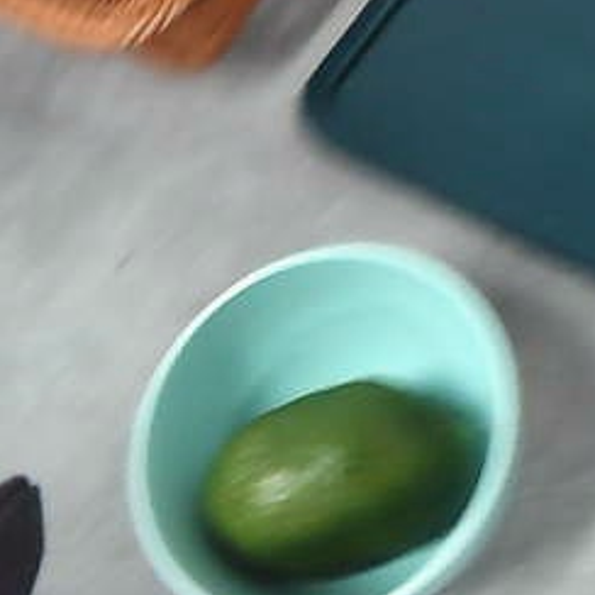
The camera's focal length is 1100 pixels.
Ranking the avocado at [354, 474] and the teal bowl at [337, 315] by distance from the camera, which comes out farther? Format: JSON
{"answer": "teal bowl"}
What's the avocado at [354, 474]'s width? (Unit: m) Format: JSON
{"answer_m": 0.05}
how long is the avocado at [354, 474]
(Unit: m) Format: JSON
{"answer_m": 0.08}
